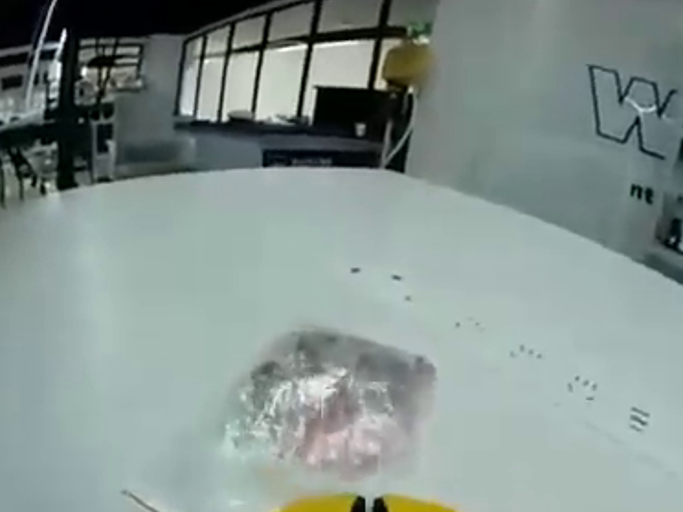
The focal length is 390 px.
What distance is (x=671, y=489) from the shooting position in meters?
0.116

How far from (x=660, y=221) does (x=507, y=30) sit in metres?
1.492

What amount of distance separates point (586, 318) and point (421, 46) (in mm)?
2423

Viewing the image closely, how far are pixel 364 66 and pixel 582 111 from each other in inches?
90.68

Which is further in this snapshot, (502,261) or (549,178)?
(549,178)

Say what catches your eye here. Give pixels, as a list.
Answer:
- broad white table (24, 411)
- clear resealable bag (327, 402)

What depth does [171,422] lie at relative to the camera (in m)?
0.142

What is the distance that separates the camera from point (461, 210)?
0.653 meters

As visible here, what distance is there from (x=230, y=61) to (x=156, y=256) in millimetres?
5524

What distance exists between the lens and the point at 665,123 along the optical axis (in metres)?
1.624

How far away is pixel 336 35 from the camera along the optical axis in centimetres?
375.8

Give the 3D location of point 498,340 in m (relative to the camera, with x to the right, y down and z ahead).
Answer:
(0.106, 0.055, 0.242)

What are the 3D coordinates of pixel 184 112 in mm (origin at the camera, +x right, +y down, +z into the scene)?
(-2414, -2290, 5378)

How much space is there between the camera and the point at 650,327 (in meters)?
0.304

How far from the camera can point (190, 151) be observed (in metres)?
2.515

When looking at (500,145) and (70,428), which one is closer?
(70,428)

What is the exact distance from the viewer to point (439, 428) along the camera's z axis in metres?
0.160

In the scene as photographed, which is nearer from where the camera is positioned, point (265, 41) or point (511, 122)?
point (511, 122)
